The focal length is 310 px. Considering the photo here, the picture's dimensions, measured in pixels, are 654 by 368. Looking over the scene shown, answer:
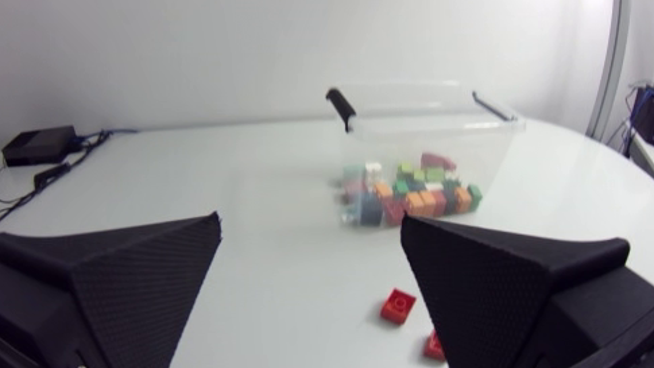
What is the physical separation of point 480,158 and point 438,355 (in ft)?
0.915

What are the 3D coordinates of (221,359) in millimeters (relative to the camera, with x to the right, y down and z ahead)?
(-109, 195, 280)

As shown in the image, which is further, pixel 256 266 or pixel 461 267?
pixel 256 266

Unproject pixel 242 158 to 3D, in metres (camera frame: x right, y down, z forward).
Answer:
(-0.177, -0.051, 0.618)

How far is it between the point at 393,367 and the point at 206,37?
28.59 inches

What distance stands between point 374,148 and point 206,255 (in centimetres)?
29.0

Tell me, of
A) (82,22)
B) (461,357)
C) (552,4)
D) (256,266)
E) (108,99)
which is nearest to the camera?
(461,357)

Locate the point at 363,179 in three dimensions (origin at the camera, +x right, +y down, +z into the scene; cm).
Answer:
(4.8, -0.5, 39.8)

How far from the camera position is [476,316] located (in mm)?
65

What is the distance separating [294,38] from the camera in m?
0.662

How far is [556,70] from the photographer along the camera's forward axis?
2.815 ft

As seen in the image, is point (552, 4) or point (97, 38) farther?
point (552, 4)

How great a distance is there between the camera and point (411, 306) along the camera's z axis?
0.326 m

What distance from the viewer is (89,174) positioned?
533mm

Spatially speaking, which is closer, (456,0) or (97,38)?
(97,38)

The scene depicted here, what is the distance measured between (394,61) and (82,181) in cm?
81.2

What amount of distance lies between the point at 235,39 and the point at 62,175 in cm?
53.5

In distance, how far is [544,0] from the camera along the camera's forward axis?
0.691 meters

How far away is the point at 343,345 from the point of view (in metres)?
0.307

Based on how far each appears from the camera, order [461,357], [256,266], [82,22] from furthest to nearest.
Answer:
[82,22]
[256,266]
[461,357]

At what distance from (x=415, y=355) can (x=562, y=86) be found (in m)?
1.181

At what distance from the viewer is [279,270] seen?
393mm

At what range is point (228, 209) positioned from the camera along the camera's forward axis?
486mm
